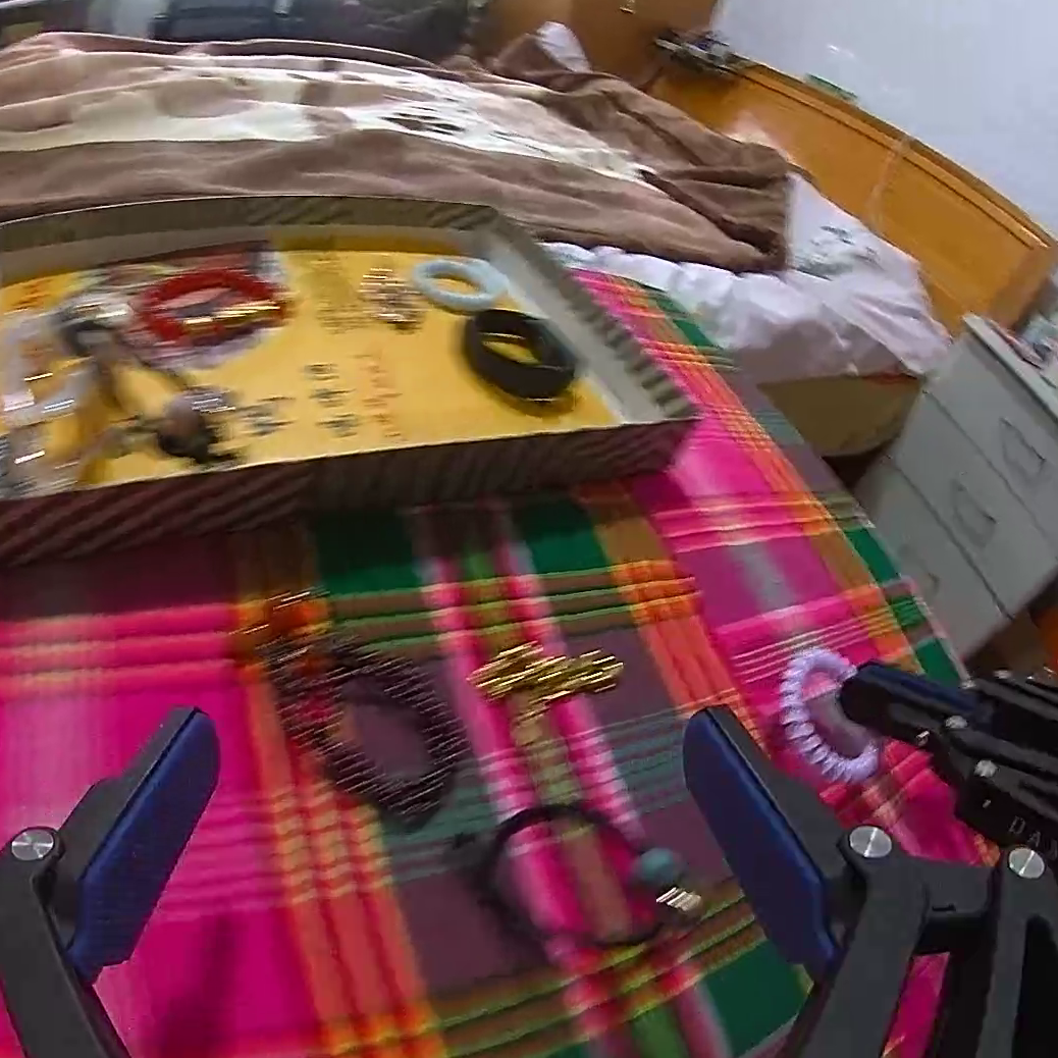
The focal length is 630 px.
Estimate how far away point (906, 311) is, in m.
0.861
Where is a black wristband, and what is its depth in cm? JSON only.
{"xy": [553, 367], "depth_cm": 30.7}
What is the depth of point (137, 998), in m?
0.106
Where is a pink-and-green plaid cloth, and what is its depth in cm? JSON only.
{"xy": [321, 984], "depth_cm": 12.3}
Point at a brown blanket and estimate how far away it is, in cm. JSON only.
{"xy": [66, 119], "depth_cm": 54.3}
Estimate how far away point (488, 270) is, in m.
0.391
